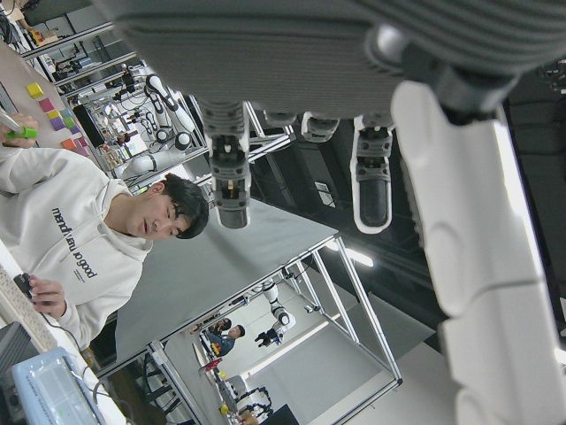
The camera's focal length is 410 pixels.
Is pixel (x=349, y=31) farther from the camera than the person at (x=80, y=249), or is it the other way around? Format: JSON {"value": "person at (x=80, y=249)"}
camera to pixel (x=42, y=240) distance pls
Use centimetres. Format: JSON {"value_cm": 119.3}
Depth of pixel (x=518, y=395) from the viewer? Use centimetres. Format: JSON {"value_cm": 8.1}
